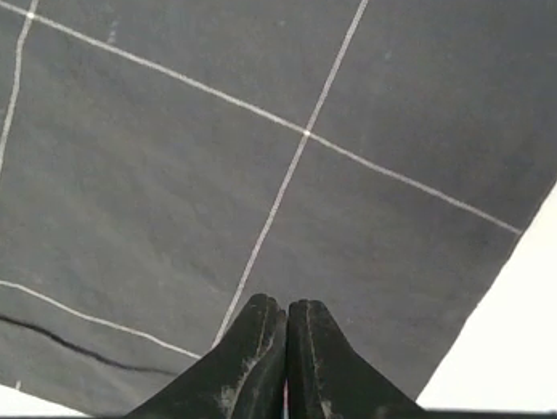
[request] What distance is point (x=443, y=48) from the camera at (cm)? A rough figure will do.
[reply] 18
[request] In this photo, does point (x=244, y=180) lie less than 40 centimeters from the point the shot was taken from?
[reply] yes
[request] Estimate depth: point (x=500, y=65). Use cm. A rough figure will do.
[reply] 18
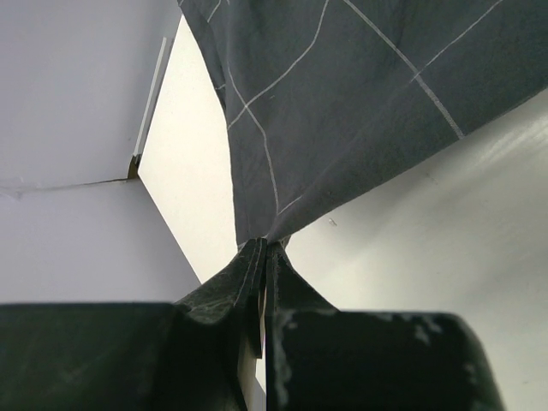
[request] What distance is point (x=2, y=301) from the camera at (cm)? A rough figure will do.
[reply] 32
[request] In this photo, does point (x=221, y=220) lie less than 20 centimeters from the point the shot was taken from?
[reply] no
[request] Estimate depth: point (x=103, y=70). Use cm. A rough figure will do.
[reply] 35
